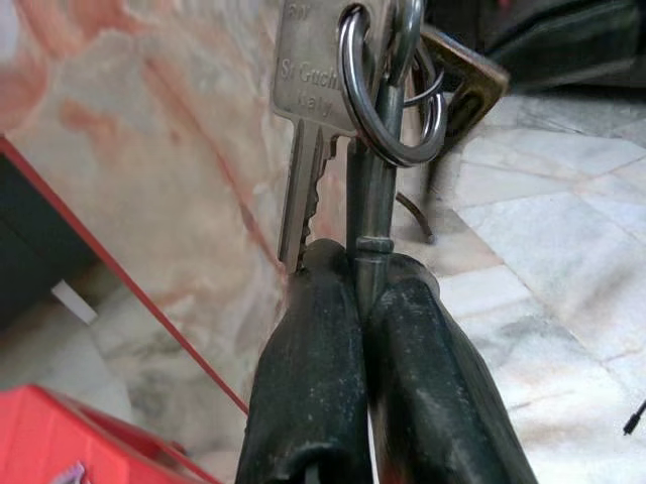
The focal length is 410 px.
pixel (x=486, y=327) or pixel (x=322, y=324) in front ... pixel (x=322, y=324)
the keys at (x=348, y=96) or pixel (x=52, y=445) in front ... keys at (x=348, y=96)
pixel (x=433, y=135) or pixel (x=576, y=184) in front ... pixel (x=433, y=135)
